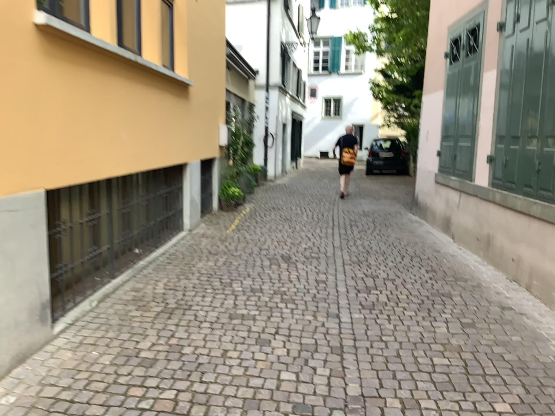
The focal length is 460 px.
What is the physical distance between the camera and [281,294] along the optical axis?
4148mm

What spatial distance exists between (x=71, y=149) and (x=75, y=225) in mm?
626

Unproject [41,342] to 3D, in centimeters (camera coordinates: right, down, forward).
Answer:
(-148, 86, 295)

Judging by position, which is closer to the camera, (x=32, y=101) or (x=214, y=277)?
(x=32, y=101)

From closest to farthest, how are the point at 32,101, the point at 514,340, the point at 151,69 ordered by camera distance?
the point at 32,101 < the point at 514,340 < the point at 151,69

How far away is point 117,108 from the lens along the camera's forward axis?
402 cm

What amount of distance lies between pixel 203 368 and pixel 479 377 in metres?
1.67

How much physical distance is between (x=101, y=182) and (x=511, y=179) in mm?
3933

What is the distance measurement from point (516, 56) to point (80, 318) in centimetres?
463

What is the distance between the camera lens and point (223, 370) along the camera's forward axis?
9.19 feet

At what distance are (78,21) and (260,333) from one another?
262cm

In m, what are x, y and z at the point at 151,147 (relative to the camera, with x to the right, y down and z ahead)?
(-1.29, -0.65, 4.90)

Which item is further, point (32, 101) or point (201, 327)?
point (201, 327)

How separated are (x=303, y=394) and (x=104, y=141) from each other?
253 cm

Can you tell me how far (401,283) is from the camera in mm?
4547

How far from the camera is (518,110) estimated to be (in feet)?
14.9

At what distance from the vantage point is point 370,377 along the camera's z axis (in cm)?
282

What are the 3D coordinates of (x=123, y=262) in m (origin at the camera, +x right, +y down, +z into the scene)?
(-1.43, 0.52, 4.43)

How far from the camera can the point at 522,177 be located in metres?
4.43

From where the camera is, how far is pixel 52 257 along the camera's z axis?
127 inches

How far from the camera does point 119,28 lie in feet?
13.5

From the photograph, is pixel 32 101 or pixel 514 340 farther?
pixel 514 340

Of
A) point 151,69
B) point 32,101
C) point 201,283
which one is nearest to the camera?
point 32,101
